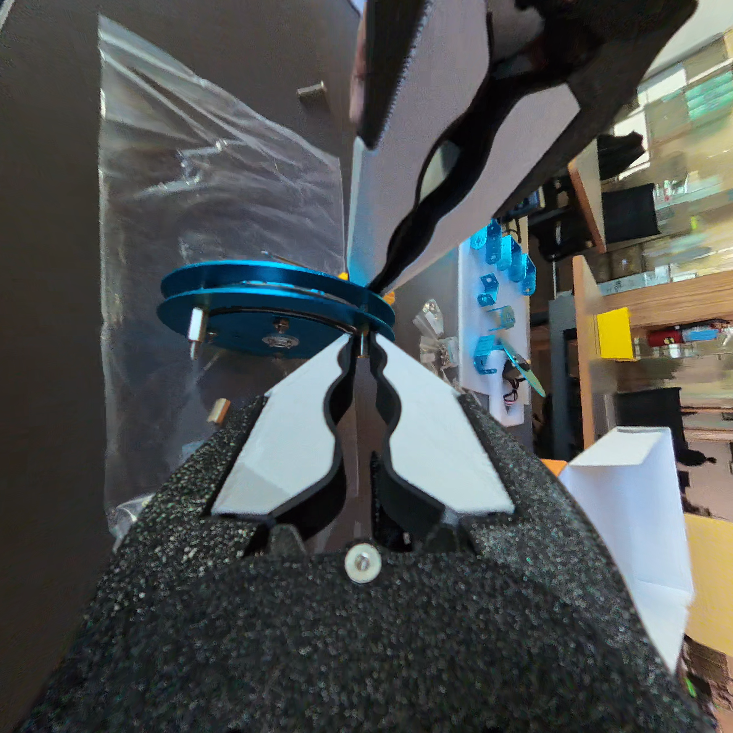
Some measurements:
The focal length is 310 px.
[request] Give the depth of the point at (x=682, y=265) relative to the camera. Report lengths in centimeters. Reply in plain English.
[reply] The point at (x=682, y=265) sits 331.6 cm from the camera.
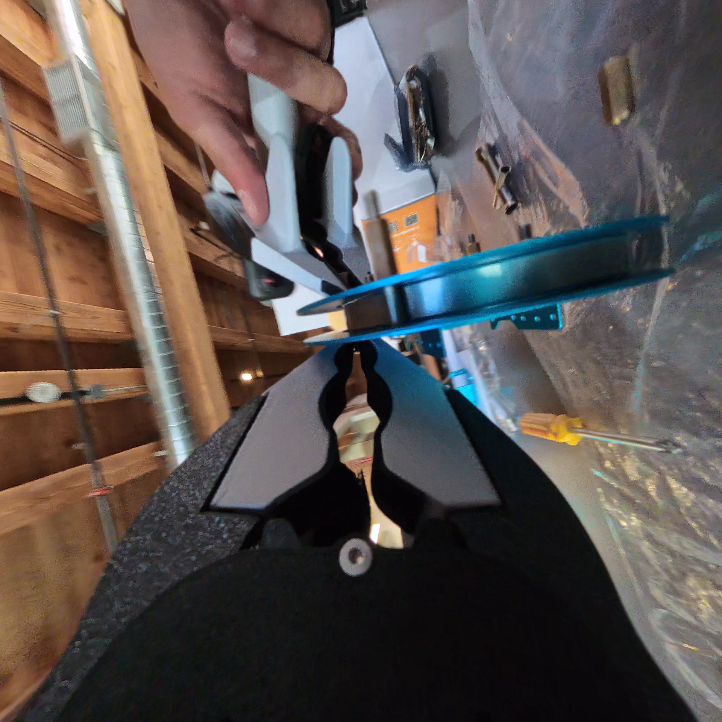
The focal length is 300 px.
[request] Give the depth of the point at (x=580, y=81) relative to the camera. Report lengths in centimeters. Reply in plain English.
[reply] The point at (x=580, y=81) sits 10.4 cm from the camera.
